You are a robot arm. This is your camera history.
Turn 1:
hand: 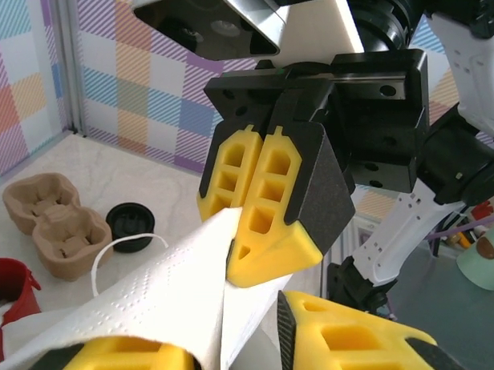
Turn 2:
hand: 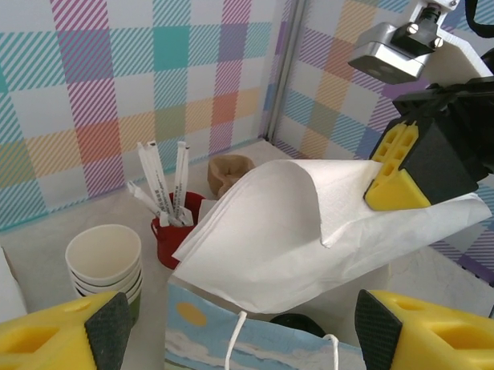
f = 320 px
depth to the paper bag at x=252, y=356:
284 mm
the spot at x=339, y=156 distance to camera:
935 mm
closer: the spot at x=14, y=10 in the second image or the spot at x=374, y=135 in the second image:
the spot at x=14, y=10 in the second image
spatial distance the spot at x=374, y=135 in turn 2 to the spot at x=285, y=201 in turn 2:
697 mm
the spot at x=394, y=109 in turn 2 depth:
783 mm
